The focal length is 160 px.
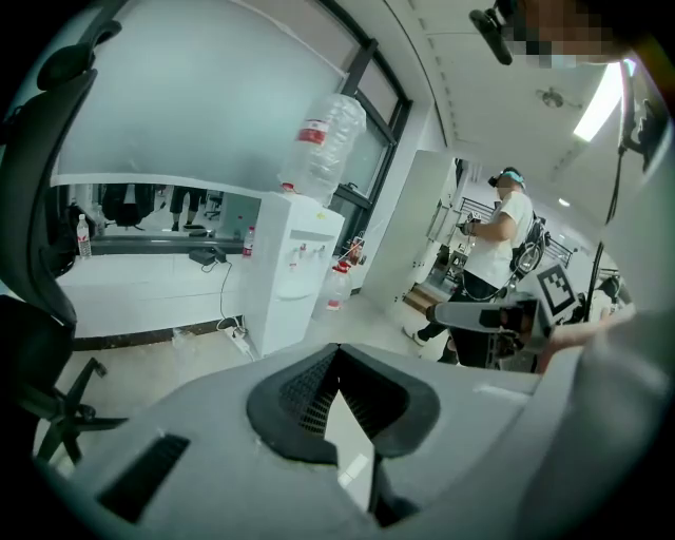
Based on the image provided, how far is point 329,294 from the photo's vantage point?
1168 millimetres

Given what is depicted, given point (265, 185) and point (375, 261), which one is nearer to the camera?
point (265, 185)

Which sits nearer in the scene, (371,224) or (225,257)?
(225,257)

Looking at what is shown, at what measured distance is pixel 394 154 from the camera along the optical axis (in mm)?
1615

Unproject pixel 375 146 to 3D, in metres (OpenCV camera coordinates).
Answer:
(0.432, -1.348, 1.507)

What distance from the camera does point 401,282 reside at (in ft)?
5.505

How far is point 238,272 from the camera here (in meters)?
0.806

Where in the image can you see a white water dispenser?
(297, 268)

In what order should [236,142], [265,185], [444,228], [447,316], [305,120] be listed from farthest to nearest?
[444,228]
[265,185]
[236,142]
[305,120]
[447,316]

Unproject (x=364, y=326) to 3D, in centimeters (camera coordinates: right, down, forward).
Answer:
(24.8, 55.4, 139.9)

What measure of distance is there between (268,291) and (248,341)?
47.3 cm

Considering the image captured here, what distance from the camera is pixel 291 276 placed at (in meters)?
0.704

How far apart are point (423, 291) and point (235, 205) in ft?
8.717

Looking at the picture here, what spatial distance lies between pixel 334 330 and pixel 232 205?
1.242 metres

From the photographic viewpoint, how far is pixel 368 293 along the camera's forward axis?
6.289 ft

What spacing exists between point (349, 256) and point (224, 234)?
1.222m

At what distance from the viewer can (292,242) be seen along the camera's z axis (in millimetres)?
608

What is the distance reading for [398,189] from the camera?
64.30 inches
